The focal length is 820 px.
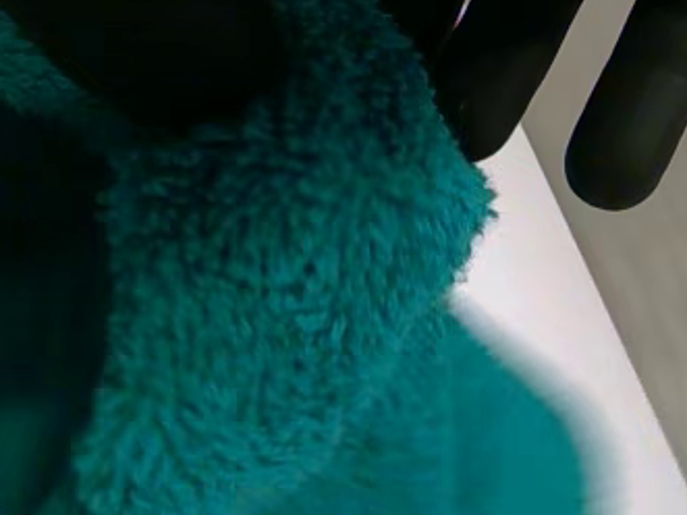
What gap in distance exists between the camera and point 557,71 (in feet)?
2.308

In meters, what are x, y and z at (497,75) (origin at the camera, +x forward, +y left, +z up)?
(0.137, -0.026, 0.031)

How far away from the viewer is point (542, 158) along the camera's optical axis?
2.336ft

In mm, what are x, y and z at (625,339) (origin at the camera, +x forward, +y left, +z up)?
(677, -233, -67)

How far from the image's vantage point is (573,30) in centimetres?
69.4

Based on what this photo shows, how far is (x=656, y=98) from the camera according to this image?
0.125 meters

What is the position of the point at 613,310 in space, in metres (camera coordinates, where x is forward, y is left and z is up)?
(0.682, -0.225, -0.044)

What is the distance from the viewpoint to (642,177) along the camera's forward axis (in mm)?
127

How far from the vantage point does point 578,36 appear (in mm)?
692

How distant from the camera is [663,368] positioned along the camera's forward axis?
0.662 metres

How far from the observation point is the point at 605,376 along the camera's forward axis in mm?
601

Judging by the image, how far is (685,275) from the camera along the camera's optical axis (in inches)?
25.59
